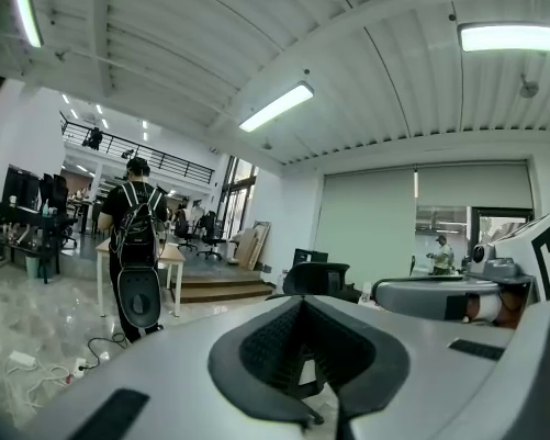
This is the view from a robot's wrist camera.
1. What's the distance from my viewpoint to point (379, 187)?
approximately 8.1 ft
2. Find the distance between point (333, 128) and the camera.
approximately 7.3 ft
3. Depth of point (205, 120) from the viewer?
approximately 8.5 ft
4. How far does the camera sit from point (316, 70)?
approximately 4.3 ft
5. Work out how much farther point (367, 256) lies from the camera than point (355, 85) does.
approximately 3.6 ft
